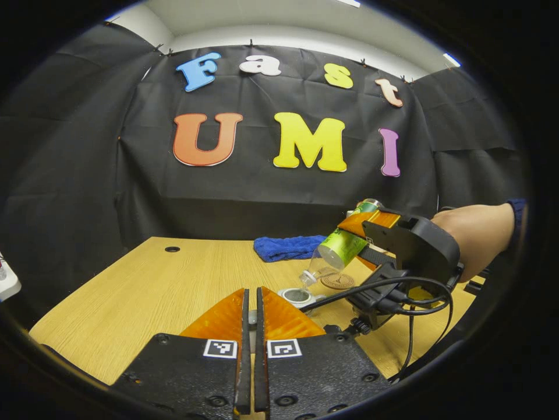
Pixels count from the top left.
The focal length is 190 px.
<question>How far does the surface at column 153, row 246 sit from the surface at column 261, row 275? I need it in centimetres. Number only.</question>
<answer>41.1</answer>
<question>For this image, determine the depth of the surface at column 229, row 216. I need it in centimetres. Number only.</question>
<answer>71.0</answer>
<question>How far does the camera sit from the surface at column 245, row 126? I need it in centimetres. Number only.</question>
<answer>72.3</answer>
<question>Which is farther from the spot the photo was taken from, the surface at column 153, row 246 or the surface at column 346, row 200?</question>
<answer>surface at column 346, row 200</answer>
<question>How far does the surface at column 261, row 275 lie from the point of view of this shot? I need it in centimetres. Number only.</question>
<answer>43.3</answer>
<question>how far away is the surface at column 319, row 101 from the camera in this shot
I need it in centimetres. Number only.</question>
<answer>77.7</answer>
